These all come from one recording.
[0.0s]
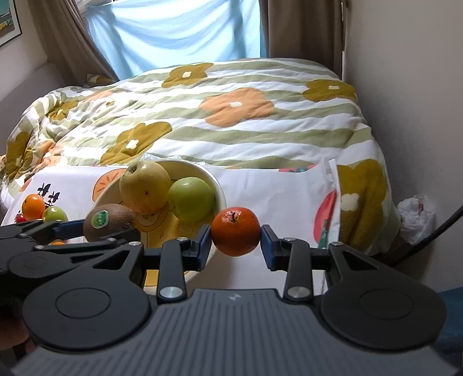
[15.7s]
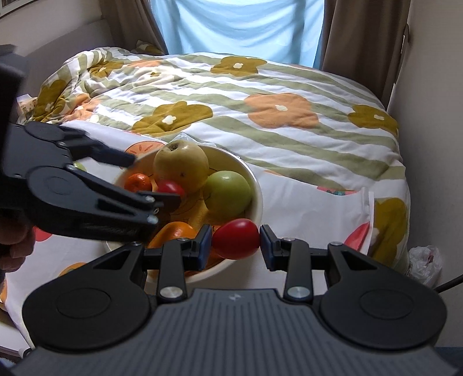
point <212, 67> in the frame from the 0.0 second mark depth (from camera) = 1.02 m
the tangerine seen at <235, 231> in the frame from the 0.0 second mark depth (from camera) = 0.13 m
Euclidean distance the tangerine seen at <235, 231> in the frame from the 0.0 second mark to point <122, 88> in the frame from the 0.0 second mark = 1.30 m
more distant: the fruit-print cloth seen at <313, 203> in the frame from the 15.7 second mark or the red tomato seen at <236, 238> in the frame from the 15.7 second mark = The fruit-print cloth
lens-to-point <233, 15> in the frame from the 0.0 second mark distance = 1.09 m
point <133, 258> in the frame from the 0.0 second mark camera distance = 0.08 m
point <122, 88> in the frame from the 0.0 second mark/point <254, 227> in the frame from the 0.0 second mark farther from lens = Point <122, 88> in the frame from the 0.0 second mark
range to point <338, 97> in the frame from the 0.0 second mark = 0.70 m
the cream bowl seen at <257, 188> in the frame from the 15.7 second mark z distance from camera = 0.25 m
